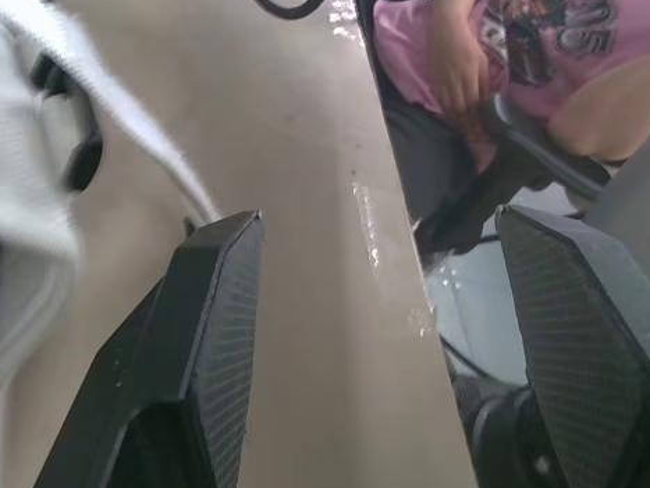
1. Which is further off, the spot at pixel 333,121 or the spot at pixel 451,13?
spot at pixel 451,13
2. Next, the distance between the pink shirt at 543,2 and the spot at pixel 196,306. Report lengths in millimetres.
850
3. Is the spot at pixel 196,306 nearer to the camera than the pink shirt at 543,2, or the other way round?
spot at pixel 196,306
